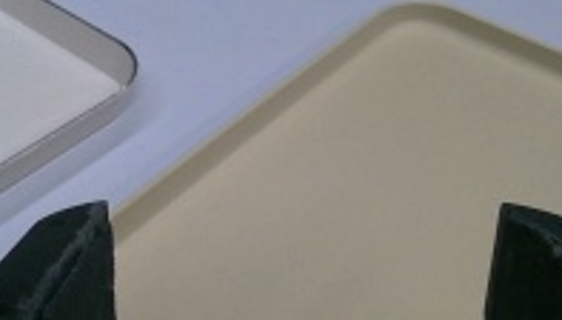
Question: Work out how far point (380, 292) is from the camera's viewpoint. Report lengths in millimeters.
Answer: 231 mm

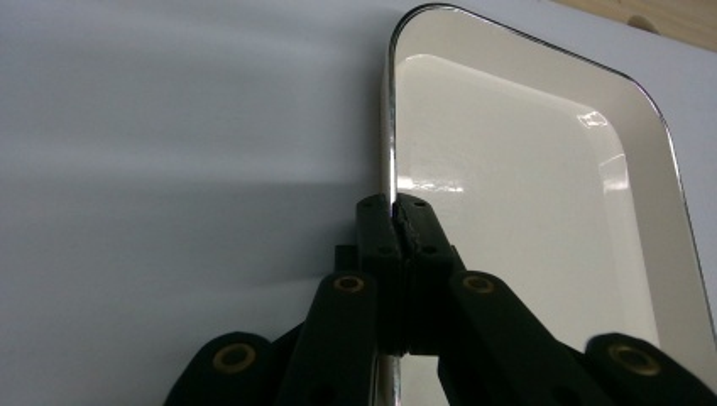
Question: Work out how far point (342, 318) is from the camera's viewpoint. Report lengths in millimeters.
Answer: 61 mm

